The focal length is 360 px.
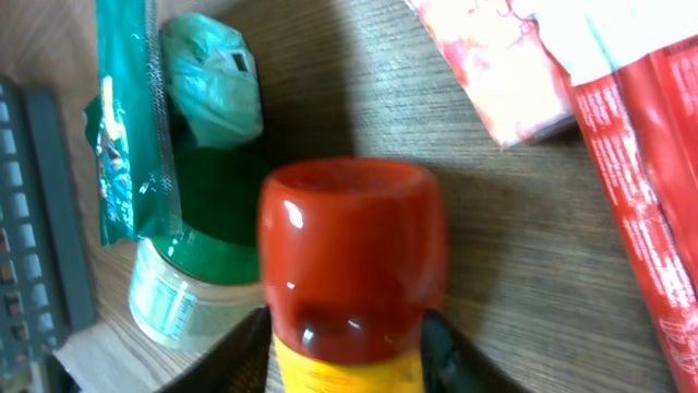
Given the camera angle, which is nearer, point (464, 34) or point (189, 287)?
point (464, 34)

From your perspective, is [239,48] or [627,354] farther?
[239,48]

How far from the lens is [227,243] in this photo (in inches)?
5.32

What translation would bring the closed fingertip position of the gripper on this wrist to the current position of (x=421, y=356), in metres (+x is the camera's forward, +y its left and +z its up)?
(-0.003, -0.020, -0.007)

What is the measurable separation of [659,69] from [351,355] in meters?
0.091

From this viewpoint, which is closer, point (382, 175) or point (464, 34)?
point (464, 34)

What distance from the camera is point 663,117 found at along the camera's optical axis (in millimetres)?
66

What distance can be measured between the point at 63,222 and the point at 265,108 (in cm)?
40.0

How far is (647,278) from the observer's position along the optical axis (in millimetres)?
78

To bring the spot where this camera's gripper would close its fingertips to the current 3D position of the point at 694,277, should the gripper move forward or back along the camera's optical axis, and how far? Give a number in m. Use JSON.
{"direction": "back", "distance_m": 0.021}

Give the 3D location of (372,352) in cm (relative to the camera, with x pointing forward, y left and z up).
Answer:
(9.4, -0.7, -4.2)

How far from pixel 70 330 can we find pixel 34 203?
6.44 inches

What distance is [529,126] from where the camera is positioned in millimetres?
87

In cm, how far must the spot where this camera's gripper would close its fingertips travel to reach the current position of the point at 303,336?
1.2

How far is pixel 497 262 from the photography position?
0.124 metres

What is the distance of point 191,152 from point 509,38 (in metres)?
0.127

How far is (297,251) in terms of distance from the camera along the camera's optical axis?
97 mm

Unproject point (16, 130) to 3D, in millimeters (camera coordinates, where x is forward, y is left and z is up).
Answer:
(398, 373, 74)

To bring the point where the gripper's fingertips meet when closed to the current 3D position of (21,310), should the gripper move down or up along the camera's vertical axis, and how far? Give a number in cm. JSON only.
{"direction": "down", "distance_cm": 9.5}

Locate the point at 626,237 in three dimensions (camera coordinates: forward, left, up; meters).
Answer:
(0.079, -0.063, -0.009)

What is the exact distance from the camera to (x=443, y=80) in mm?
126

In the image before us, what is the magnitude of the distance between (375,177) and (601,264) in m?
0.072

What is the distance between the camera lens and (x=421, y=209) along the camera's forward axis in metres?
0.102

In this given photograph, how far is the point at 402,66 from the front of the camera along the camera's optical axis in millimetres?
135

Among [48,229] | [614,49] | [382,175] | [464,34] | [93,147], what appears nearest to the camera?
[614,49]

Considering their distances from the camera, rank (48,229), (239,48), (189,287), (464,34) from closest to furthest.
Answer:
(464,34)
(189,287)
(239,48)
(48,229)

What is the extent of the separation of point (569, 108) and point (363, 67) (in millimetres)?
86
